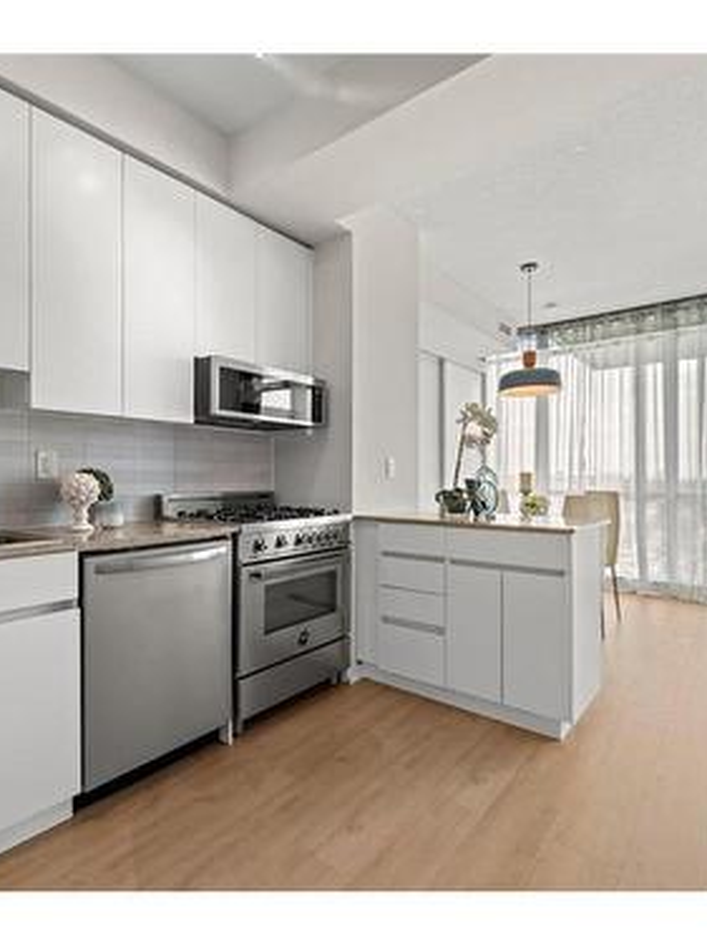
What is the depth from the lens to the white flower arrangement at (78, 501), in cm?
210.4
